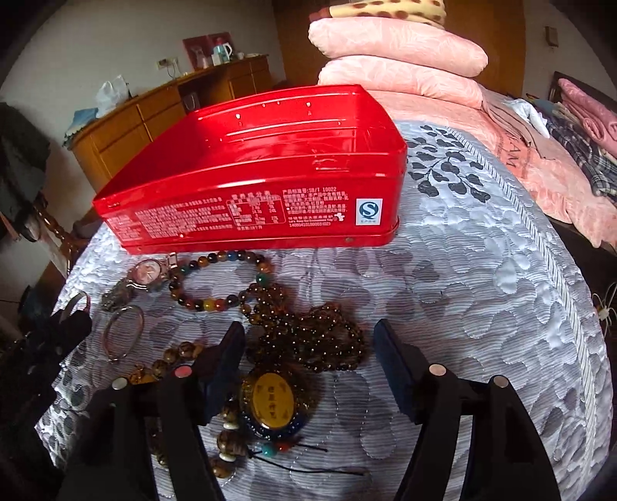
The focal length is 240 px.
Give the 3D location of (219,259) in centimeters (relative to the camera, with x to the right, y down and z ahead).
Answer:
(-6.4, -0.2, 16.3)

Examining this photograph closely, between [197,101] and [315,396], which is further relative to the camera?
[197,101]

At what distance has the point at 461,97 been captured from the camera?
21.89 inches

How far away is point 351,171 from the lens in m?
0.112

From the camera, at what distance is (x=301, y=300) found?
0.449 feet

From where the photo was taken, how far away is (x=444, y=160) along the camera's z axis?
222 millimetres

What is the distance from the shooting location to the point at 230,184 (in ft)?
0.400

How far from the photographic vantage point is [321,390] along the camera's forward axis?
10.3 centimetres

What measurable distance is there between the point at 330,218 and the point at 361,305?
0.053m

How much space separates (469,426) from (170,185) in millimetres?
213

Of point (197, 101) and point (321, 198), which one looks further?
point (197, 101)

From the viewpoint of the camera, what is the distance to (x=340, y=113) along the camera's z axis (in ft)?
0.898

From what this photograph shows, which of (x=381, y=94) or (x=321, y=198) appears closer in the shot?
(x=321, y=198)

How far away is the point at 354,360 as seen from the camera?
10.6cm

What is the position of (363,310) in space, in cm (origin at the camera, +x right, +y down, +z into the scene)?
(3.0, 2.7, 12.7)

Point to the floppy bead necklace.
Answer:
(309, 339)

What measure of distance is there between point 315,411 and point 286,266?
0.296ft

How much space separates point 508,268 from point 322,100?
0.943ft
